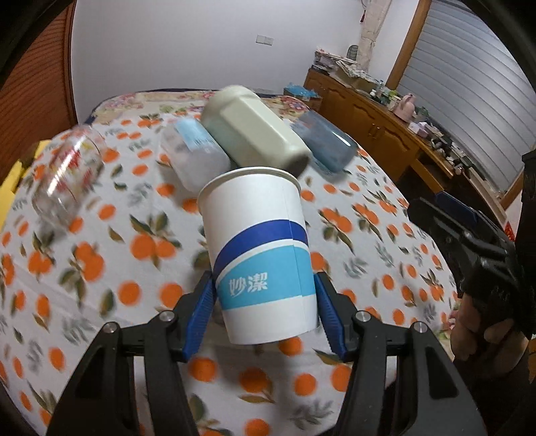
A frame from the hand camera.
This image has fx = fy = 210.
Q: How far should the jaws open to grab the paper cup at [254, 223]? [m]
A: Around 0.052 m across.
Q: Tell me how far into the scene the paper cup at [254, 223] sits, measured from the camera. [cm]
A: Around 9.8 cm.
